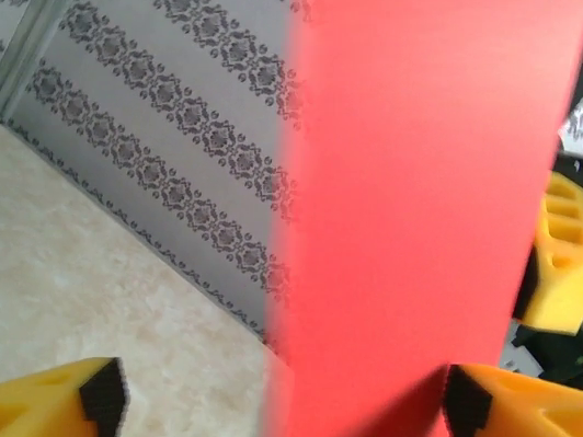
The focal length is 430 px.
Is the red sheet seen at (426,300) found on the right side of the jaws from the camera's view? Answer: yes
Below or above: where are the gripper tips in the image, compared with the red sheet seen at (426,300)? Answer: below
